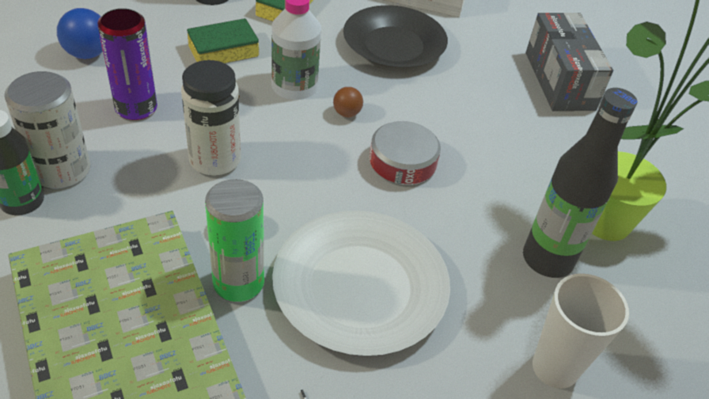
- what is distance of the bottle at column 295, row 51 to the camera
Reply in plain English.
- About 918 mm from the camera.
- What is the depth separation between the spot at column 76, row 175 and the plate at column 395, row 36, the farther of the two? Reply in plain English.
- About 259 mm further away.
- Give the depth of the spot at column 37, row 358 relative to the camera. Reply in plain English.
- Roughly 655 mm.
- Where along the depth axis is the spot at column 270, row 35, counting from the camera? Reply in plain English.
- The spot at column 270, row 35 sits about 1069 mm away.
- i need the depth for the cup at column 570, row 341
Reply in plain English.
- 646 mm from the camera.
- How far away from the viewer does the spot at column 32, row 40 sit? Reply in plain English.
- It's 1013 mm away.
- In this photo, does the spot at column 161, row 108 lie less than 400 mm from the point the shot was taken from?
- No.
